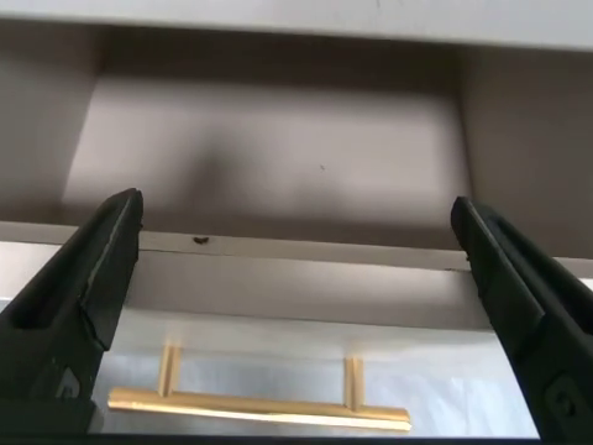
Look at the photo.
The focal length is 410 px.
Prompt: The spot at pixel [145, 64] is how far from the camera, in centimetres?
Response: Roughly 34.8 centimetres.

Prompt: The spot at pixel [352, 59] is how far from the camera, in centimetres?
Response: Roughly 36.2 centimetres.

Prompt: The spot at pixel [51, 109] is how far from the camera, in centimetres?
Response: Roughly 27.4 centimetres.

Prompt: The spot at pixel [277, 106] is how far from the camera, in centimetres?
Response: Roughly 34.3 centimetres.

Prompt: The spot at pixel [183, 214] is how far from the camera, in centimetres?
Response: Roughly 29.3 centimetres.

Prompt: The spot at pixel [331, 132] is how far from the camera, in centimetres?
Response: Roughly 33.8 centimetres.

